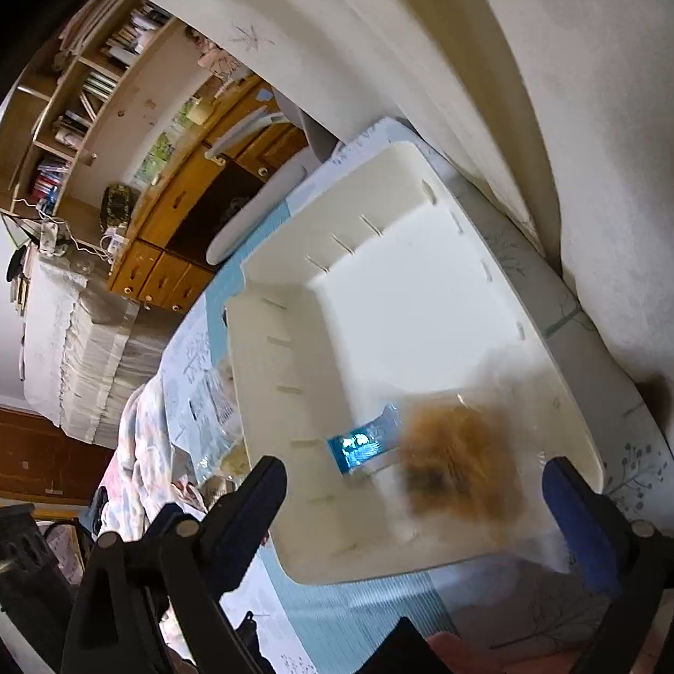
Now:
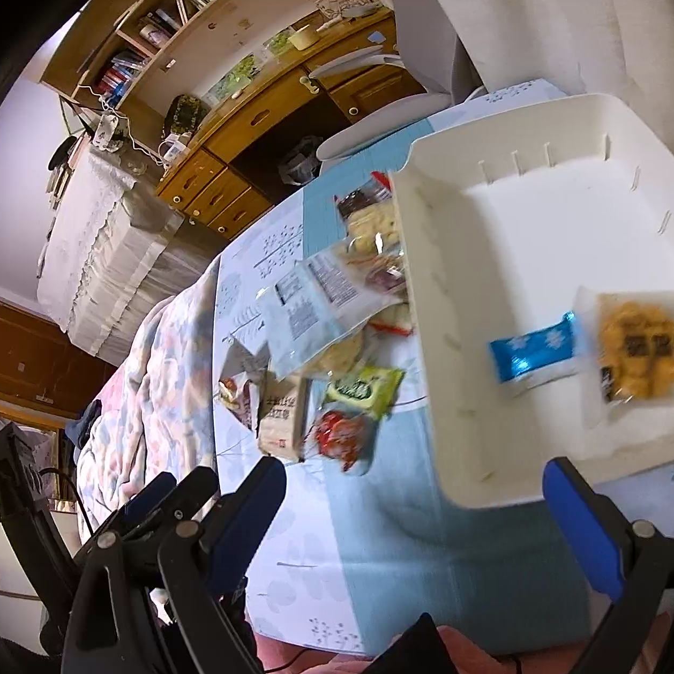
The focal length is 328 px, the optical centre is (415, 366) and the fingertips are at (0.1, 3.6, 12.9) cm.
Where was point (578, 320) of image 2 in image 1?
[396, 412]
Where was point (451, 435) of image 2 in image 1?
[301, 523]
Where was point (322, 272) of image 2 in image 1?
[213, 391]
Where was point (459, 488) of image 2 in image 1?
[302, 568]
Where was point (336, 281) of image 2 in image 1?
[220, 400]
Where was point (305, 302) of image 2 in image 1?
[206, 419]
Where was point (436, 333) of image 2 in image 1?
[280, 442]
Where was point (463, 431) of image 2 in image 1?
[318, 516]
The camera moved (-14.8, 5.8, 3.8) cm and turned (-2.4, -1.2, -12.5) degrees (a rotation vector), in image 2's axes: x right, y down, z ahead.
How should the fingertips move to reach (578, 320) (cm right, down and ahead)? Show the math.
Match in image 1: (396, 412)
Lens distortion: too large to triangulate
Depth by eye: about 23.1 cm
Right of the camera: about 12.7 cm
Down from the camera: about -3.6 cm
From the fingertips = (right, down, depth) - fingertips = (12.7, -3.6, 23.1) - (0.1, 3.6, 12.9) = (12.6, -7.2, 10.2) cm
Between the fingers? no
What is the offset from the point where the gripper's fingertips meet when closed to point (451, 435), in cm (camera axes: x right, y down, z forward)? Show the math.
Match in image 1: (301, 523)
Lens distortion: too large to triangulate
Depth by eye: about 21.1 cm
Right of the camera = (x - centre x) * depth / focal length = (451 - 415) * 21.1 / 328 = 2.3 cm
Down from the camera = (y - centre y) * depth / focal length = (435 - 366) * 21.1 / 328 = 4.4 cm
From the fingertips = (right, down, depth) - fingertips = (2.3, 4.4, 21.1) - (0.1, 3.6, 12.9) = (2.2, 0.8, 8.2) cm
Between the fingers? no
